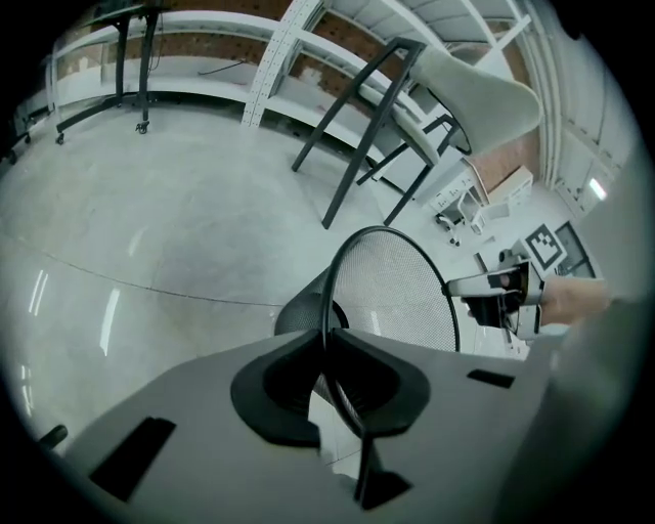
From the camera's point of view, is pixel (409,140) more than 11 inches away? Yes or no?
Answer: Yes
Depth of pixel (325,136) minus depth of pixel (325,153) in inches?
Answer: 9.1 inches
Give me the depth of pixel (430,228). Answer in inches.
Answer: 51.2 inches
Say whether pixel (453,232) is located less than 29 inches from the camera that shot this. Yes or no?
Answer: No
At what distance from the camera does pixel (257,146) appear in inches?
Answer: 24.2 inches
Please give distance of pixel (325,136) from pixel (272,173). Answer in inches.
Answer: 39.1 inches
